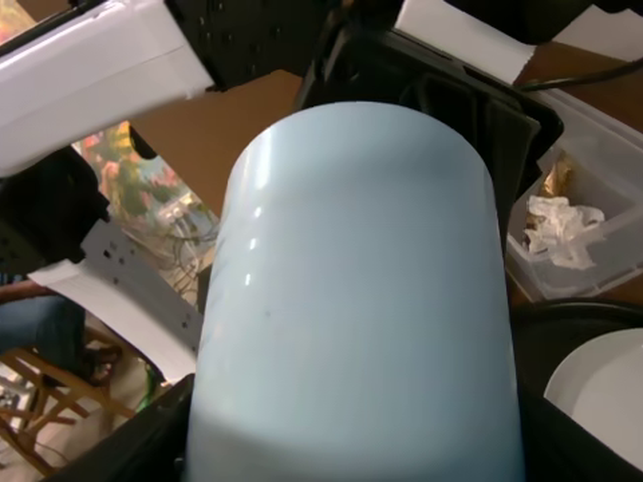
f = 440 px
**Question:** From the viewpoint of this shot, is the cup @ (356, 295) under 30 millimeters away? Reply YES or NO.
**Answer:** NO

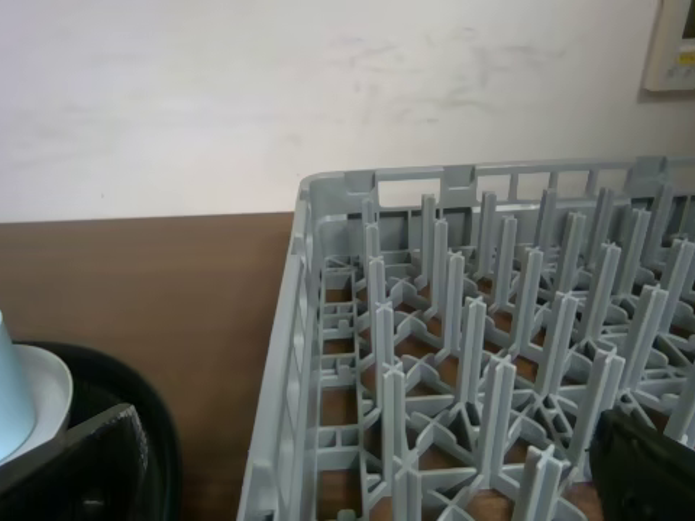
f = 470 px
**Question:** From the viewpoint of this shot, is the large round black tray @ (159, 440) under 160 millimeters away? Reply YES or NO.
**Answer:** NO

